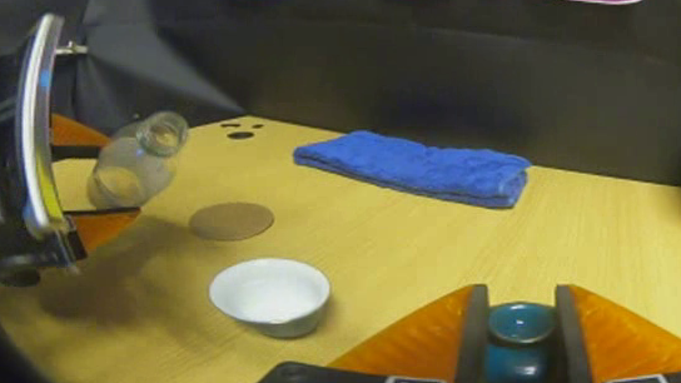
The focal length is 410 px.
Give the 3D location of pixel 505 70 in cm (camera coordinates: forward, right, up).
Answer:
(53.6, 23.9, 20.8)

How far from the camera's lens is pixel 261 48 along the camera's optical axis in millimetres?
812

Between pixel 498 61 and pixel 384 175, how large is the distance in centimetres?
25.9

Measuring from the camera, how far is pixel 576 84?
0.48 meters

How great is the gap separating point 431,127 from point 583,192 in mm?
289

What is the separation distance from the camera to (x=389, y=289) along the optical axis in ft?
1.12

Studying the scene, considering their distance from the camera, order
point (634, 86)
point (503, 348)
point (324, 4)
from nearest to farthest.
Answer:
1. point (503, 348)
2. point (634, 86)
3. point (324, 4)

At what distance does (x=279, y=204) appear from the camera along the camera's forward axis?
1.719ft

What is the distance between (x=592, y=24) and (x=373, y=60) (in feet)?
1.22

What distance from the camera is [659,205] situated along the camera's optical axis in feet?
1.40

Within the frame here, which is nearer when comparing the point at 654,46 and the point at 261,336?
the point at 261,336

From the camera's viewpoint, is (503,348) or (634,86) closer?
(503,348)

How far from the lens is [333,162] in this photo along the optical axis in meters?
0.63

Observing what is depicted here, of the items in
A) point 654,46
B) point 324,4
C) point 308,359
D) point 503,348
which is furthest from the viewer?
point 324,4

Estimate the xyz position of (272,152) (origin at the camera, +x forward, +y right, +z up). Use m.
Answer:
(0.732, -0.129, 0.076)

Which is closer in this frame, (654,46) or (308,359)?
(308,359)

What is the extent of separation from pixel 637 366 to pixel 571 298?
1.88 inches

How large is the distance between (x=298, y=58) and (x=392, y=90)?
0.22 m

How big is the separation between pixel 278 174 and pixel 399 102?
0.25 m

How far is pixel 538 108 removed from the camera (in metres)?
0.54

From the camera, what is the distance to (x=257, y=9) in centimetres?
76.6

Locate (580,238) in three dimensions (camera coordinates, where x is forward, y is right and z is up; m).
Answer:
(0.384, 0.260, -0.067)

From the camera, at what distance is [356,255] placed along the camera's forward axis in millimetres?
400
